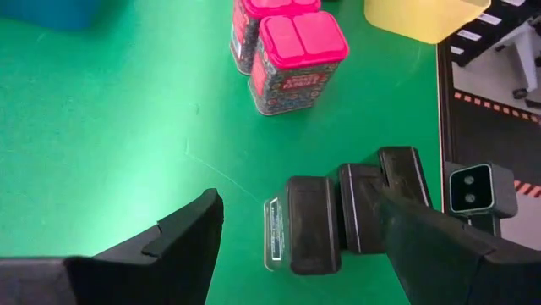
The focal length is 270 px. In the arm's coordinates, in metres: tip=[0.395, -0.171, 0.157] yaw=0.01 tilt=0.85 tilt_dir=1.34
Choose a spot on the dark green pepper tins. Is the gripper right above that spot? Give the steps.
Dark green pepper tins: at (347, 211)
Where the gripper would land: (243, 250)
Gap right in the picture ≈ 0.050 m
Gap up in the picture ≈ 0.013 m
Picture right, in the arm's axes = (cos(yaw), sin(yaw)) = (cos(0.01), sin(0.01)) = (1.000, 0.010)
Picture up, in the arm's axes = (-sin(yaw), cos(yaw)) = (-0.010, 1.000)
Move = gap right × picture right + gap up × picture up = 0.050 × (1.000, 0.010) + 0.013 × (-0.010, 1.000) = (0.050, 0.013) m
Target = tip + move = (0.395, -0.171) + (0.050, 0.013) = (0.445, -0.158) m
Length of the move = √(0.050² + 0.013²) = 0.052 m
Lined up (within 0.02 m)? 0.052 ≥ 0.02, so no
